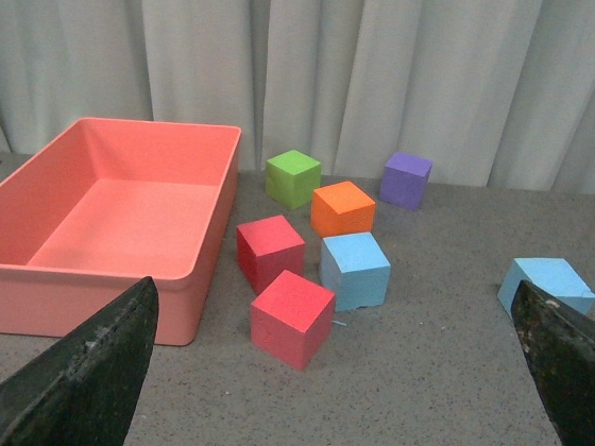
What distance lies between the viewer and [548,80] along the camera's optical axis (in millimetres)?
637

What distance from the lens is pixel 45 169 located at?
53.1 centimetres

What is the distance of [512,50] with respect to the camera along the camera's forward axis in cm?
60.6

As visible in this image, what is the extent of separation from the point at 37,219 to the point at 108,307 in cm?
52.1

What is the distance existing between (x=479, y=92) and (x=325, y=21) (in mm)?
255

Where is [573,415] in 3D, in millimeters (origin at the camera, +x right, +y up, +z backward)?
(53, -37, -82)

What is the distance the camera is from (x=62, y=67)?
672 mm

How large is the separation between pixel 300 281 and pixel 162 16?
1.455 ft

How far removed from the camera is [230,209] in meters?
0.601

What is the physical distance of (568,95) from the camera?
2.084 feet

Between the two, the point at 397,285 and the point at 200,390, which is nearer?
the point at 200,390

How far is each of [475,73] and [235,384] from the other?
0.545 m

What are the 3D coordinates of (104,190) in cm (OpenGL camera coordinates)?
(-29.8, 5.0, -64.9)

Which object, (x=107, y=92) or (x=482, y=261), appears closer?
(x=482, y=261)

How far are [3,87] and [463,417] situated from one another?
2.678ft

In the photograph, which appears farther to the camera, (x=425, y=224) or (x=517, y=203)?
(x=517, y=203)

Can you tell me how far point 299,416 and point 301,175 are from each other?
1.125 ft

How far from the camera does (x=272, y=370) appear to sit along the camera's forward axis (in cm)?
40.8

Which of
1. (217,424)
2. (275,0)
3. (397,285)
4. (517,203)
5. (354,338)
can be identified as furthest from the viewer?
(517,203)

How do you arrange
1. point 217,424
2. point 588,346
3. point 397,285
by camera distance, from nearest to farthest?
point 588,346 < point 217,424 < point 397,285

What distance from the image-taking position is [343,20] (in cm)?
60.9

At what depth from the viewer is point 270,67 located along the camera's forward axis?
24.42 inches

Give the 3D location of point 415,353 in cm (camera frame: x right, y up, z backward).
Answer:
(12.1, -13.3, -43.6)
